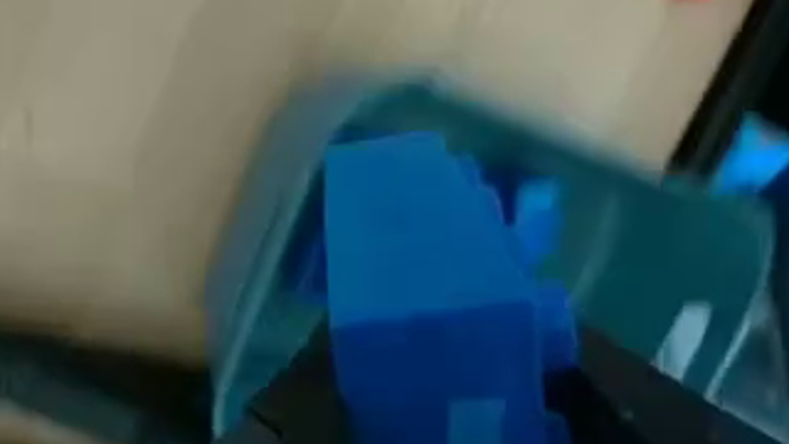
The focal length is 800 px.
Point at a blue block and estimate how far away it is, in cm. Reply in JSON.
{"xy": [427, 336], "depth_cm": 7.8}
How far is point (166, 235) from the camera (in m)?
0.31
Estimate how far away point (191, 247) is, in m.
0.32
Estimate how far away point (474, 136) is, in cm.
32.7
